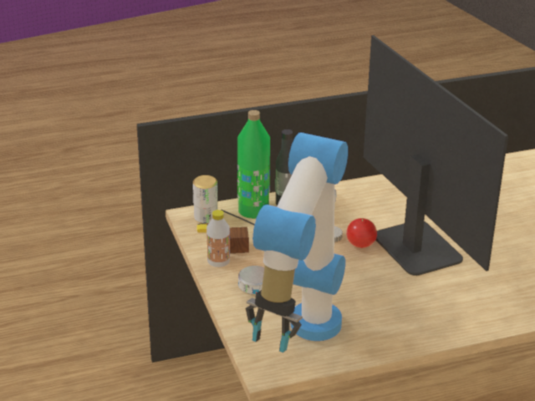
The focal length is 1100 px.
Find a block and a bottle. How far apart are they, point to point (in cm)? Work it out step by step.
Block: at (239, 240), depth ≈ 291.6 cm
Bottle: at (253, 167), depth ≈ 299.3 cm
Difference across the image ≈ 19.8 cm
Depth difference = 299.3 − 291.6 = 7.7 cm
Straight-line distance = √(difference across the image² + depth difference²) = √(19.8² + 7.7²) = 21.2 cm
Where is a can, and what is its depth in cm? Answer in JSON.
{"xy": [251, 279], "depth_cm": 278.2}
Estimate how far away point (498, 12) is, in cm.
614.3
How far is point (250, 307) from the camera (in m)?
2.353
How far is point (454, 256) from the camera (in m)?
2.918
